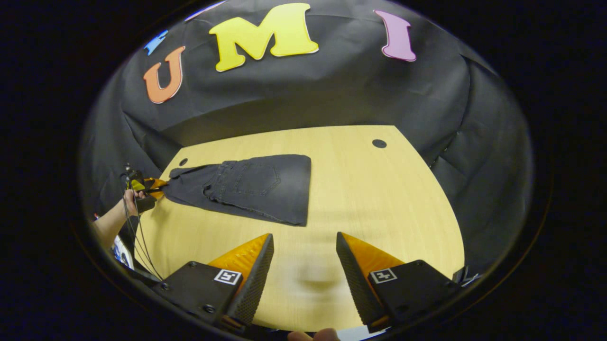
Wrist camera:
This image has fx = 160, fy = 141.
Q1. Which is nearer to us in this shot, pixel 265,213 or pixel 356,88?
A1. pixel 265,213

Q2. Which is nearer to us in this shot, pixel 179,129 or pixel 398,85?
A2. pixel 398,85

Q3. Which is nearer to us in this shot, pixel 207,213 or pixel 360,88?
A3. pixel 207,213

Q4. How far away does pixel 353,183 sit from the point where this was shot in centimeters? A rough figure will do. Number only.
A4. 39

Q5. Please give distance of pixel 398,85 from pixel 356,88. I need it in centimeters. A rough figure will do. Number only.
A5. 19

